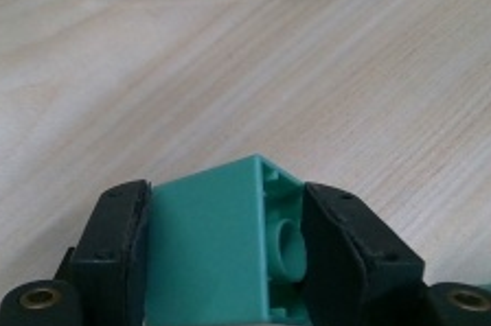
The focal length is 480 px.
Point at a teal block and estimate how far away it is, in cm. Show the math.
Location: (226, 248)
Endpoints: (223, 168), (227, 325)
Span in pixels = sqrt((227 - 223)^2 + (325 - 168)^2) = 157 px
Actual span ≈ 3.0 cm
Depth = focal length * actual span / span in pixels = 480 * 3.0 / 157 = 9.2 cm
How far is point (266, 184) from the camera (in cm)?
9.8
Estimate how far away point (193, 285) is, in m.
0.091
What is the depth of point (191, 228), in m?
0.096
